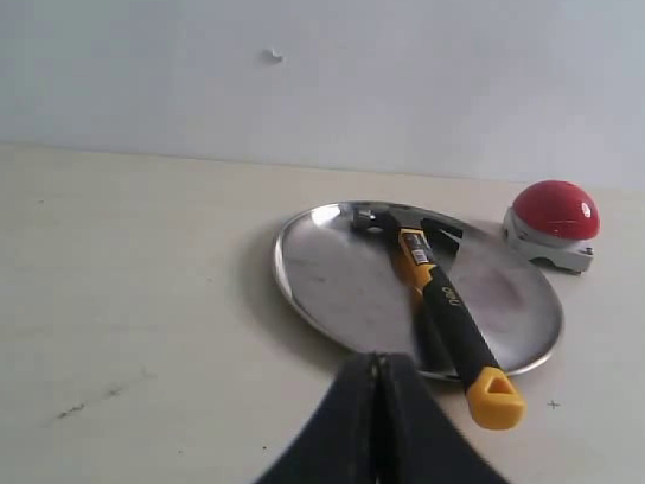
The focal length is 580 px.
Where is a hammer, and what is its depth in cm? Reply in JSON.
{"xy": [496, 402], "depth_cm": 34.8}
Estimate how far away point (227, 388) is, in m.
0.376
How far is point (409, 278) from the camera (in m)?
0.529
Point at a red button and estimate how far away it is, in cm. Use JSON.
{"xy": [554, 207], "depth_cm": 59.8}
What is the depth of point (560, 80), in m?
0.705
